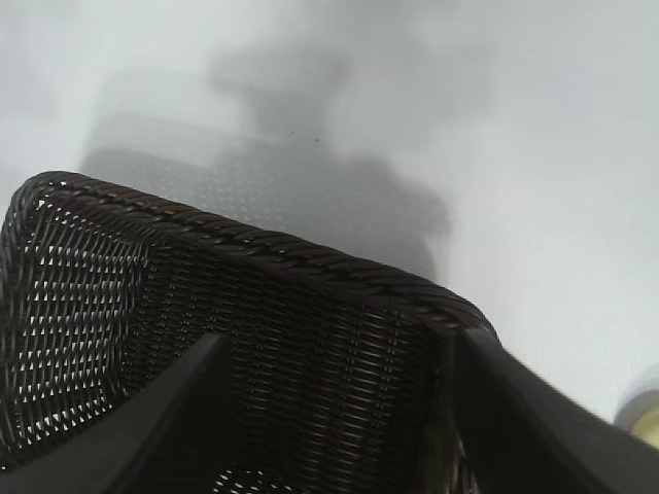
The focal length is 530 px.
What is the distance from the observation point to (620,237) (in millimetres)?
292

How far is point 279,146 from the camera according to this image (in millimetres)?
357

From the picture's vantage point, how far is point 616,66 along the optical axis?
30.2 cm

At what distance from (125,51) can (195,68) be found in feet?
0.208

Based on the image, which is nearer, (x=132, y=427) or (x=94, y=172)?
(x=132, y=427)

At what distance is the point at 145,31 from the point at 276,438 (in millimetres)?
304

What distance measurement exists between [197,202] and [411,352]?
0.179m

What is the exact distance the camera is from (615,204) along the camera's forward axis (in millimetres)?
295

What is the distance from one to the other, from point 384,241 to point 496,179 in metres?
0.076

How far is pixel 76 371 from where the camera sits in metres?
0.351

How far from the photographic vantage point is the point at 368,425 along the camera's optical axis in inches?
12.48

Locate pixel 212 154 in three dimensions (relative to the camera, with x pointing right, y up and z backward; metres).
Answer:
(-0.086, 0.058, -0.371)

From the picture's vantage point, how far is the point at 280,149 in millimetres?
356

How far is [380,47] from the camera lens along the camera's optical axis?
1.126 ft

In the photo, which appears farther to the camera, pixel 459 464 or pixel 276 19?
pixel 276 19

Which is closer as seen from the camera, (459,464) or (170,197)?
(459,464)

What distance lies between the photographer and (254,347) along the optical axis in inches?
13.47

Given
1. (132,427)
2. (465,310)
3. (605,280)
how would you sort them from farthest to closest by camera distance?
(605,280) → (465,310) → (132,427)

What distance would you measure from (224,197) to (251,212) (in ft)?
0.077

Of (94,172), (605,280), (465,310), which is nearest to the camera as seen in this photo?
(465,310)

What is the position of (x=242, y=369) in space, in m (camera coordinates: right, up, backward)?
(-0.060, -0.086, -0.343)

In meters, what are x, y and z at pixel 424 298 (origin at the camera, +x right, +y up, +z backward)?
(0.036, -0.025, -0.216)

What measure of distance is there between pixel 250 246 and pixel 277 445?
0.156 m
